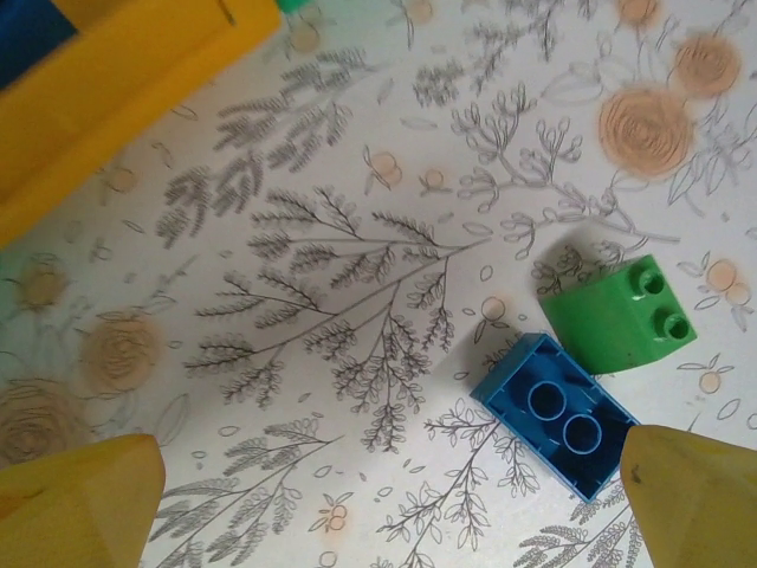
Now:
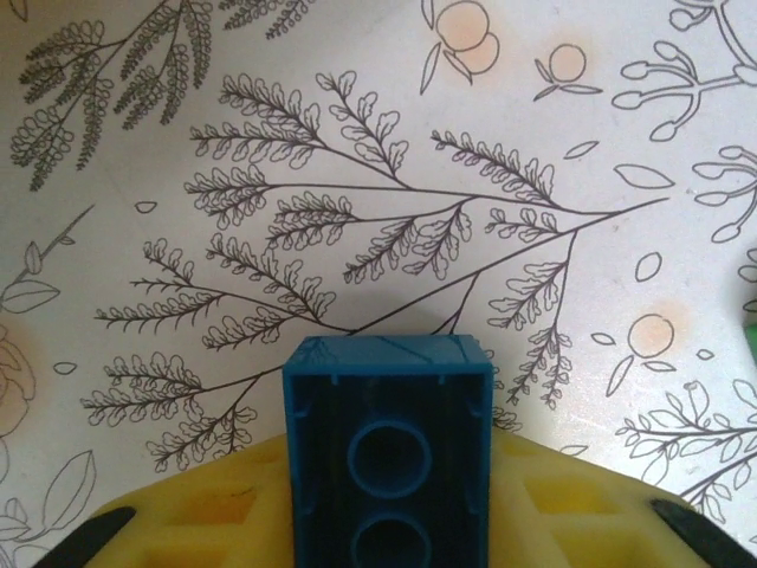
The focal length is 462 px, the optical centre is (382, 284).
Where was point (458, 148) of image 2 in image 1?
[384, 219]
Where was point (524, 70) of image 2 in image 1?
[414, 182]
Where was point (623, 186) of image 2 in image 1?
[468, 234]
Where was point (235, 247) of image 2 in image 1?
[273, 273]
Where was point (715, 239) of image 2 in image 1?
[517, 259]
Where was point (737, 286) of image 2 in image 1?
[531, 282]
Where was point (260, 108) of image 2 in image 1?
[285, 203]
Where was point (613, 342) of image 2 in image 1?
[473, 313]
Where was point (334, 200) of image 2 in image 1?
[324, 247]
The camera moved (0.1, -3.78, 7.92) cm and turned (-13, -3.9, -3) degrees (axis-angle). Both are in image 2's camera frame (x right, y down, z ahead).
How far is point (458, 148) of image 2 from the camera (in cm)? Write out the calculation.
Match in image 1: (384, 219)
Lens distortion: small
With the camera's turn undone = (384, 219) rotated by (13, 3.9, 3) degrees = (423, 107)
Disparity in y = 107 - 148 = -41 px
Pixels from centre = 107 - 284 = -177 px
Depth = (focal length × move down - pixels from centre × move ahead) / disparity = (462 × (-3.78) - (-177) × 7.92) / (-41) = (-1746.36 - (-1401.84)) / (-41) = -344.52 / (-41) = 8.4 cm
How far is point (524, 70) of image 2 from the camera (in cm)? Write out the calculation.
Match in image 1: (414, 182)
Lens distortion: small
With the camera's turn undone = (414, 182) rotated by (13, 3.9, 3) degrees = (459, 66)
Disparity in x = 459 - 524 = -65 px
Pixels from centre = 459 - 382 = 77 px
Depth = (focal length × move right - pixels from centre × move ahead) / disparity = (462 × 0.1 - 77 × 7.92) / (-65) = (46.2 - 609.84) / (-65) = -563.64 / (-65) = 8.7 cm
